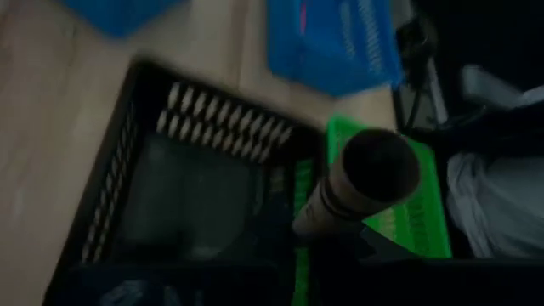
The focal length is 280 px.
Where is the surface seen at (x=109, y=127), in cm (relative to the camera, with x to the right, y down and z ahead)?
(-6.7, -1.1, 11.1)

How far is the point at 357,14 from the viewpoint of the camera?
0.285m

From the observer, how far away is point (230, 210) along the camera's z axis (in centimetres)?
18.2

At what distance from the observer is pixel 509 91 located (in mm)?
560

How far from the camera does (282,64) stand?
0.221m

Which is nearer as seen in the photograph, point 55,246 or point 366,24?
point 55,246

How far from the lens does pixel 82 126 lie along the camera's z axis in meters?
0.149

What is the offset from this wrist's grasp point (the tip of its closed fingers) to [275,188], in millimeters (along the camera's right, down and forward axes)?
(-9, 3, 76)

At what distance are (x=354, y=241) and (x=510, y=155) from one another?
0.801m

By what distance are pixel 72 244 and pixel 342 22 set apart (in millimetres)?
307

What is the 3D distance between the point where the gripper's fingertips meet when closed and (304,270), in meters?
0.055

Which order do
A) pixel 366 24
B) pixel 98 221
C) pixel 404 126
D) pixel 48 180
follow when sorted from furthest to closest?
pixel 404 126 > pixel 366 24 > pixel 48 180 > pixel 98 221

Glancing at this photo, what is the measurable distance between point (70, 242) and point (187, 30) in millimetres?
163

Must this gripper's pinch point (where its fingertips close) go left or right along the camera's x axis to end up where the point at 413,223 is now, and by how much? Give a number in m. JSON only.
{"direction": "right", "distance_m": 0.100}

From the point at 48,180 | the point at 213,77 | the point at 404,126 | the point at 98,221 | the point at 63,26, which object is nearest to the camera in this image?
the point at 98,221

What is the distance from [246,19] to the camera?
0.237 metres

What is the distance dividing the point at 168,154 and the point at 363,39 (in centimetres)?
21.8

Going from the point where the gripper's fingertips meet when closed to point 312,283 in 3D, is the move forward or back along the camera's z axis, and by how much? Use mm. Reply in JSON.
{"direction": "forward", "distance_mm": 28}

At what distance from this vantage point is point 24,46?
5.68 inches

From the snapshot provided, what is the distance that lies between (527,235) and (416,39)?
1.863 feet

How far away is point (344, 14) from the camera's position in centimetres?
29.9

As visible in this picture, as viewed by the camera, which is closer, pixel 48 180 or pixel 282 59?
pixel 48 180

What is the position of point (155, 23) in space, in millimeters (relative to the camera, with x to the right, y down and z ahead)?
(-82, -91, 189)

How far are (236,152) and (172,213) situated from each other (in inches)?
2.23

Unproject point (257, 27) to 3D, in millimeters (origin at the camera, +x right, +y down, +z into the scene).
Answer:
(-15, -112, 241)

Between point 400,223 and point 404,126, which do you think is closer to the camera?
point 400,223

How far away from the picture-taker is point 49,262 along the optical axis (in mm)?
127
